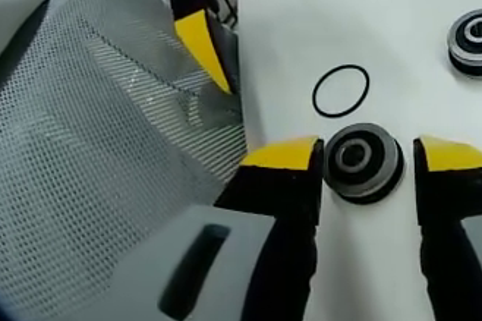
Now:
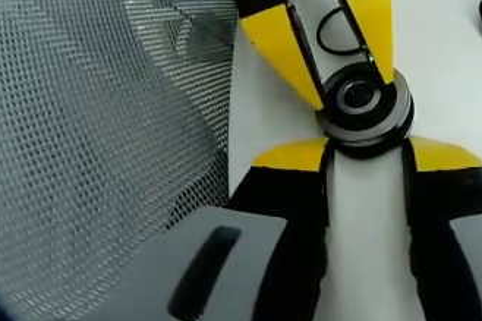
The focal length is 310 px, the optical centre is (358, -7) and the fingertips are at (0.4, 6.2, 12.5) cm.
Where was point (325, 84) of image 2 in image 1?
[326, 147]
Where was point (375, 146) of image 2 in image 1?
[373, 194]
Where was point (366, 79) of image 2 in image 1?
[358, 139]
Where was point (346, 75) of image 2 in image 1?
[342, 137]
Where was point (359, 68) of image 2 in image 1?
[351, 129]
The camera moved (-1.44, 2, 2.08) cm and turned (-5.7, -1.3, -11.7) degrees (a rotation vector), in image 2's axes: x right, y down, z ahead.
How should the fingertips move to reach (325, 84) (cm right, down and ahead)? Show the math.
Match in image 1: (326, 147)
Lens distortion: too large to triangulate
Estimated depth ≈ 13.6 cm
Right of the camera = (x − centre x) × depth / focal length = (325 − 358) × 13.6 / 310 = -1.4 cm
Down from the camera = (y − centre y) × depth / focal length = (84 − (-7)) × 13.6 / 310 = 4.0 cm
From the fingertips = (right, down, depth) − fingertips = (-1.4, 4.0, 13.6) − (0.4, 6.2, 12.5) = (-1.8, -2.2, 1.1) cm
Would closing now pinch that exact spot? no
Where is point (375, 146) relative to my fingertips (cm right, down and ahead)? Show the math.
Match in image 1: (373, 194)
Lens distortion: too large to triangulate
Estimated depth ≈ 11.4 cm
Right of the camera ≈ 0.7 cm
Down from the camera ≈ 6.1 cm
From the fingertips = (right, down, depth) − fingertips = (0.7, 6.1, 11.4) − (0.4, 6.2, 12.5) = (0.3, -0.1, -1.1) cm
Would closing now pinch that exact spot? yes
